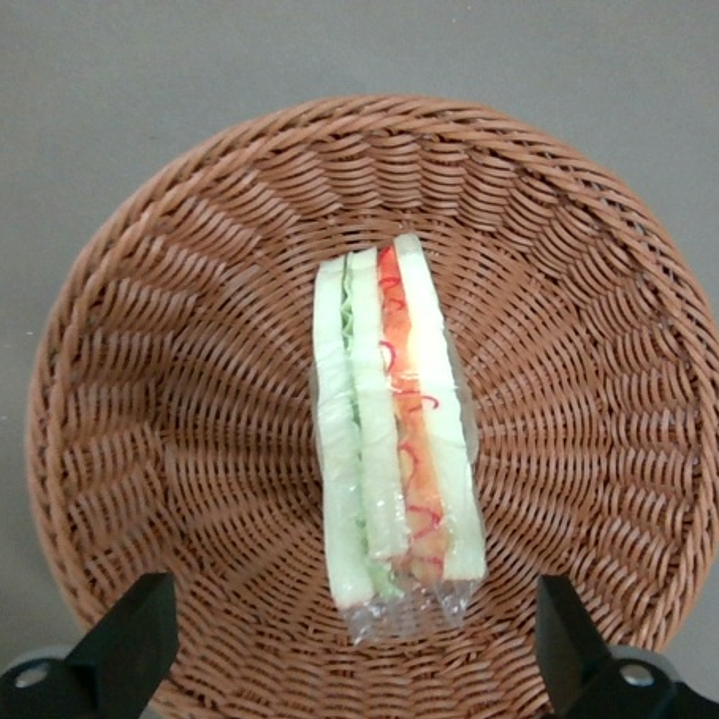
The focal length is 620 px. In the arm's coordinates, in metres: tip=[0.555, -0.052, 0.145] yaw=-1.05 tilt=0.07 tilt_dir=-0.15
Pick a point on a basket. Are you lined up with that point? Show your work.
Basket: at (181, 395)
Going straight down, the gripper lands at: (362, 560)
Gap right in the image ≈ -0.086 m
Gap up in the image ≈ 0.037 m
Image right, in the arm's axes = (cos(yaw), sin(yaw)) = (cos(-1.05), sin(-1.05)) = (0.498, -0.867)
Image up, in the arm's axes = (-sin(yaw), cos(yaw)) = (0.867, 0.498)
Move = gap right × image right + gap up × image up = -0.086 × (0.498, -0.867) + 0.037 × (0.867, 0.498) = (-0.011, 0.093) m
Goal = tip + move = (0.555, -0.052) + (-0.011, 0.093) = (0.544, 0.041) m
Length of the move = √((-0.011)² + 0.093²) = 0.094 m
Lined up (within 0.02 m)? 0.094 ≥ 0.02, so no
